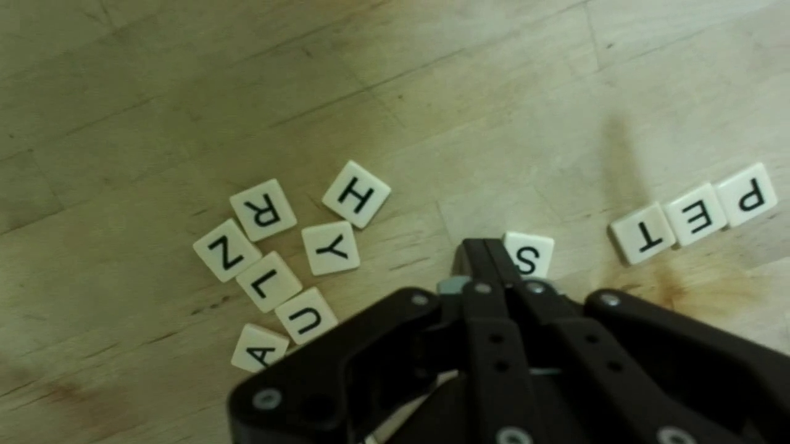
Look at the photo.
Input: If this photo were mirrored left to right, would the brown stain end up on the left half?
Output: yes
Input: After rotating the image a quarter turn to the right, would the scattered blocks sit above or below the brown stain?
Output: above
